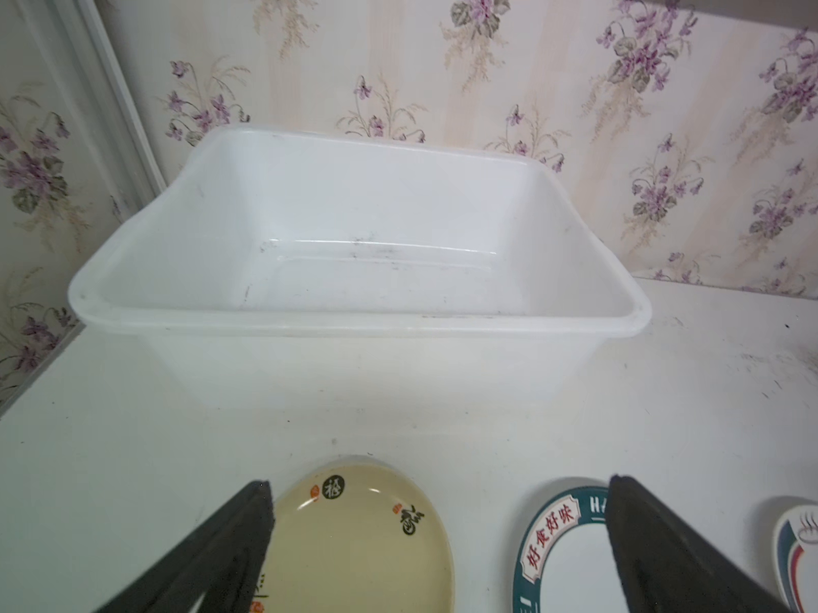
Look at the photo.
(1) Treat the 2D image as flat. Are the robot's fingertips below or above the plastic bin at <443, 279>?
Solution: Below
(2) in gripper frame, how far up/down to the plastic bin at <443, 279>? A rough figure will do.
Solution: Down 0.11 meters
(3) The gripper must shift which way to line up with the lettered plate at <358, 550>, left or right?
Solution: Left
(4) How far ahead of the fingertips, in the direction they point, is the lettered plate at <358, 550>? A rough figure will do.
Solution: 0.09 meters
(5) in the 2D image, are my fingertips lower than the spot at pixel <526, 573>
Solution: No
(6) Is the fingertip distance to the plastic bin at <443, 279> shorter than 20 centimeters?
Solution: No
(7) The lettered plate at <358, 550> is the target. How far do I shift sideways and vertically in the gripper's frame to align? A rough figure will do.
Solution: Left 0.06 meters, down 0.19 meters
